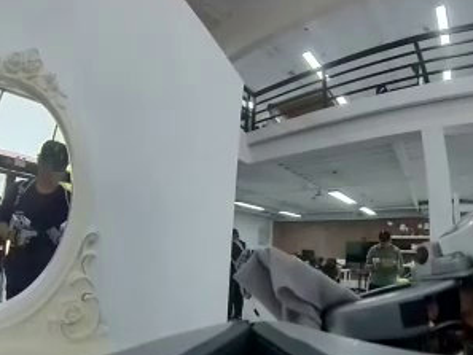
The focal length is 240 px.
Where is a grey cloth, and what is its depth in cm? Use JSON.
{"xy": [295, 292], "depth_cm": 17.7}
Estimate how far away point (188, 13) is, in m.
0.858
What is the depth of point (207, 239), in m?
0.948
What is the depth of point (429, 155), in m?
2.020
